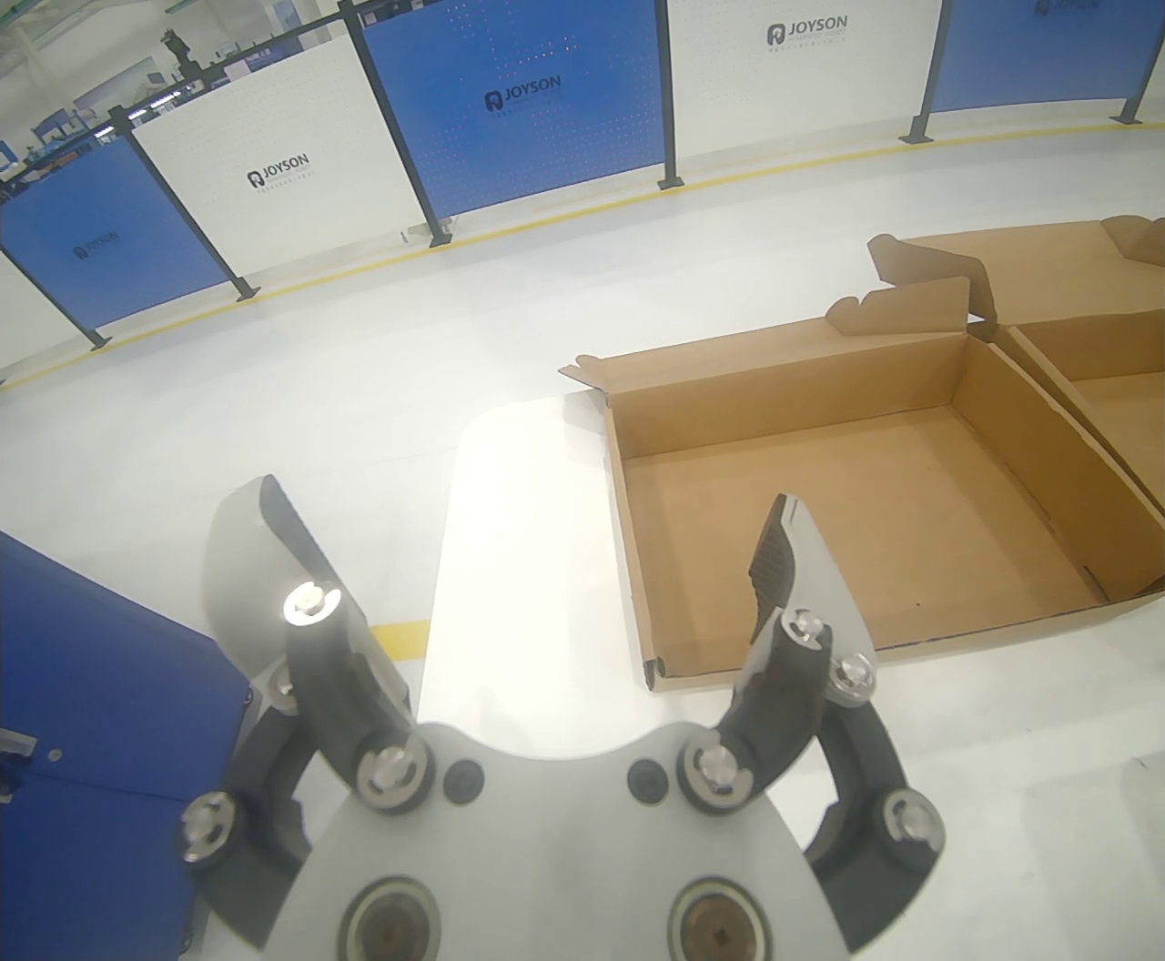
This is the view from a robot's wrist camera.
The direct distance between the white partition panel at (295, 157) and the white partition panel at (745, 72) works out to 262.0 cm.
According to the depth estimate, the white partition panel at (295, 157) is 246.4 cm from the camera.
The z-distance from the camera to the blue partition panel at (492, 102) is 230.1 cm.
